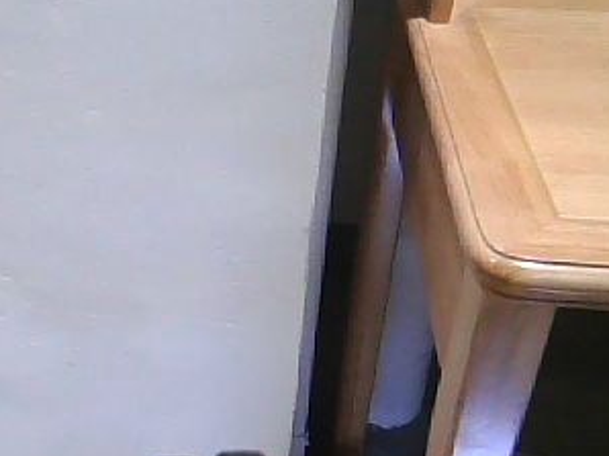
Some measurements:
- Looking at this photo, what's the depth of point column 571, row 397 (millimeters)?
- 1565 mm
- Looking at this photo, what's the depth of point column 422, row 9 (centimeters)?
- 76.6 cm
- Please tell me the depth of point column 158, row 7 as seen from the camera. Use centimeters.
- 73.1 cm
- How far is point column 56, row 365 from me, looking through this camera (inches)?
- 36.0 in
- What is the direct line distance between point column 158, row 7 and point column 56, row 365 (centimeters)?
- 36.1 cm
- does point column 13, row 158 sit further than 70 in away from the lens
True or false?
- false
